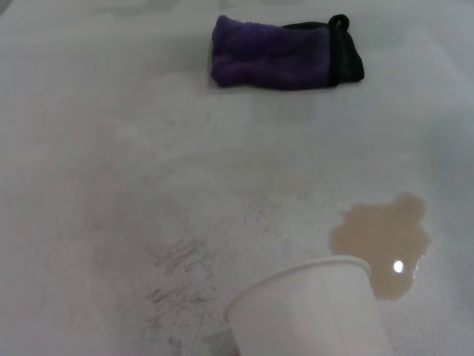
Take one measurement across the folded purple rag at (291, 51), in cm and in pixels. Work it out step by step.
Real size ≈ 12.9 cm
Edges: (211, 53), (356, 51)
Apparent size = √((356 − 211)² + (53 − 51)²) = 145 px
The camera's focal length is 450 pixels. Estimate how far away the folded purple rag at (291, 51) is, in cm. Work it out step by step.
Depth = focal length × real size / apparent size = 450 × 12.9 / 145 = 40.0 cm
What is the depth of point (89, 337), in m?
0.263
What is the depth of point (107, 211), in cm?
32.5
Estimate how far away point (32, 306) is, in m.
0.280
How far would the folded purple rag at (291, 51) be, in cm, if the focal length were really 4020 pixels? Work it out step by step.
Depth = focal length × real size / apparent size = 4020 × 12.9 / 145 = 357.6 cm
